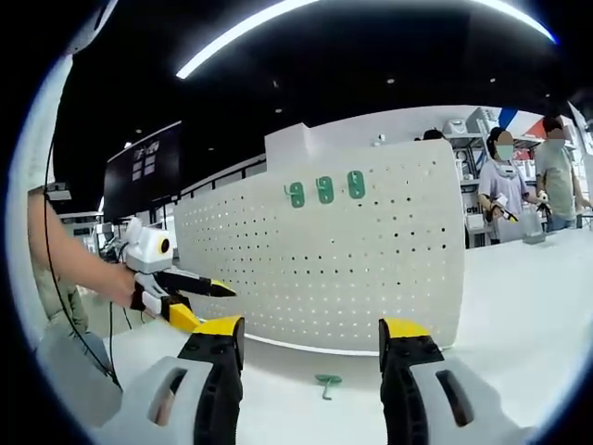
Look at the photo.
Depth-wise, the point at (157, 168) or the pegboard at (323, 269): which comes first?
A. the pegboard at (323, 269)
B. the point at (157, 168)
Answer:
A
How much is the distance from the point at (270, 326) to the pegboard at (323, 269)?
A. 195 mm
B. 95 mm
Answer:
A
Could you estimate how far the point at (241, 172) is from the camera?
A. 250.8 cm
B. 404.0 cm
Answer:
B
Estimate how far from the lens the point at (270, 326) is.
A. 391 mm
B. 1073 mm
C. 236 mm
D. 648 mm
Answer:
A
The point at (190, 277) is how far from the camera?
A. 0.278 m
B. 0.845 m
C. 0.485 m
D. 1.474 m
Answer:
A
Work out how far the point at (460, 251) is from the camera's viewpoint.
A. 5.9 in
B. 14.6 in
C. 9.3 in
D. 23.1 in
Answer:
C
